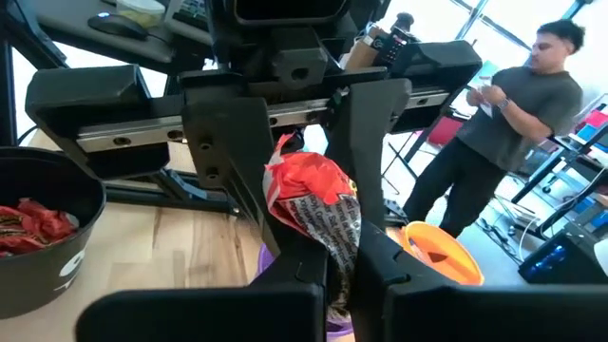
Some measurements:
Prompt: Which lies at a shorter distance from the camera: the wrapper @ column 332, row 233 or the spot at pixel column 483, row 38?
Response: Pretty sure it's the wrapper @ column 332, row 233.

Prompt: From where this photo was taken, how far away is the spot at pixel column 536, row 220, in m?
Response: I'd say 3.40 meters.

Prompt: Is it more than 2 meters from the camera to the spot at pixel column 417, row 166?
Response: yes

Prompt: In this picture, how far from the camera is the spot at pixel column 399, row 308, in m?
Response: Looks like 0.05 meters.

